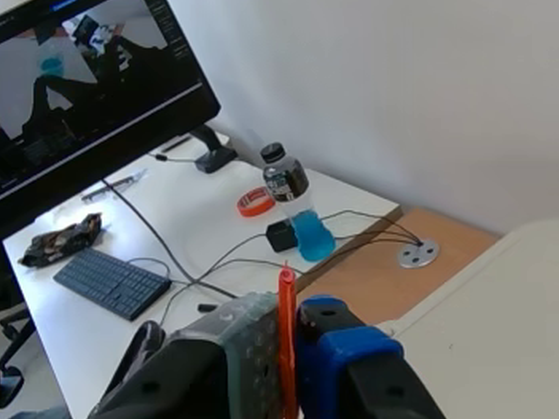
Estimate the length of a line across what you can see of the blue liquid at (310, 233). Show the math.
Real size ≈ 8.8 cm
Opposite edges: (301, 214), (322, 257)
Size in pixels = √((322 − 301)² + (257 − 214)²) = 48 px
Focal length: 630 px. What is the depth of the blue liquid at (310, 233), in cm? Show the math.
Depth = focal length × real size ÷ size in pixels = 630 × 8.8 ÷ 48 = 115.5 cm
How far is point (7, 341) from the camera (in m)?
2.812
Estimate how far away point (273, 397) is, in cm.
12.3
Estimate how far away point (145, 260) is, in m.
1.397
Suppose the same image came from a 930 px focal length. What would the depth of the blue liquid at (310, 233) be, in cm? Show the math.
Depth = focal length × real size ÷ size in pixels = 930 × 8.8 ÷ 48 = 170.5 cm
